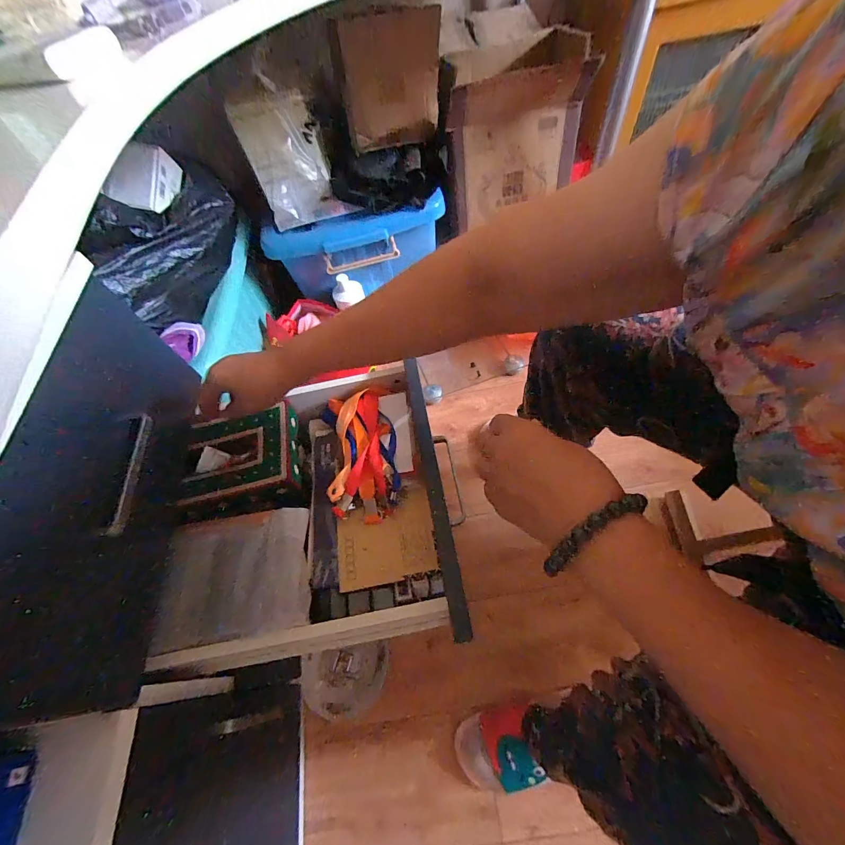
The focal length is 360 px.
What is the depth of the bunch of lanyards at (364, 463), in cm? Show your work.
Edge pixels: (371, 387), (368, 523)
Actual size ~ 18.3 cm
Apparent size = sqrt((371 - 368)**2 + (523 - 387)**2) = 136 px
Distance = focal length * actual size / apparent size = 360 * 18.3 / 136 = 48.4 cm
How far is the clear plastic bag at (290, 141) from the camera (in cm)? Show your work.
Edge pixels: (258, 69), (319, 222)
Actual size ~ 33.4 cm
Apparent size = sqrt((319 - 258)**2 + (222 - 69)**2) = 165 px
Distance = focal length * actual size / apparent size = 360 * 33.4 / 165 = 72.9 cm
